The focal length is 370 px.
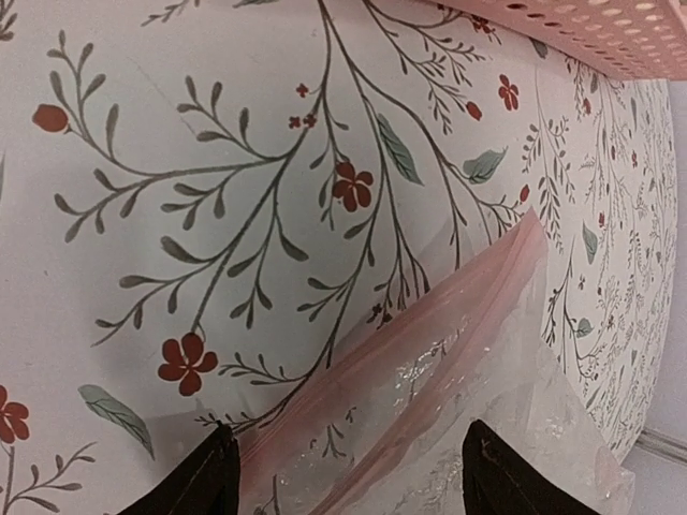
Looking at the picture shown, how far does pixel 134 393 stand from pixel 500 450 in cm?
9.8

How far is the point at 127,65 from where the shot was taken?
0.08 meters

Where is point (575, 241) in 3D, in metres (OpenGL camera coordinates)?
(0.139, 0.008, -0.191)

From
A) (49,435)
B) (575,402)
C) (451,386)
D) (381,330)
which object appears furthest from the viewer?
(575,402)

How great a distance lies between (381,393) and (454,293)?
0.05 m

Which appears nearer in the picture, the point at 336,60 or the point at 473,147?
the point at 336,60

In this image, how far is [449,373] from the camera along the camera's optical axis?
0.15 meters

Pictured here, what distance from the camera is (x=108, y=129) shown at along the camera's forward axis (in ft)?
0.25

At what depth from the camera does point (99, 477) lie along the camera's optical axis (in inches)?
3.24

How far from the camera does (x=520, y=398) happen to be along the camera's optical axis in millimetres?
182

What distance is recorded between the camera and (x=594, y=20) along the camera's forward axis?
11.1 cm

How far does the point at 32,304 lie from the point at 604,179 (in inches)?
11.97

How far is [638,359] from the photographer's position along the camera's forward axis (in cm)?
32.3

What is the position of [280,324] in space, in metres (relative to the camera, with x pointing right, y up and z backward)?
(-0.019, -0.021, -0.107)

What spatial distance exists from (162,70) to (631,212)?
1.101ft

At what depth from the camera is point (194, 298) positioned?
0.309 ft

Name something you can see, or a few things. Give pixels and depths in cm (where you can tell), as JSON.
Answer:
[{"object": "pink zipper", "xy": [472, 295], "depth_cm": 14.7}, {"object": "clear zip-top bag", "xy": [515, 429]}]

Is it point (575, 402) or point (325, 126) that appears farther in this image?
point (575, 402)
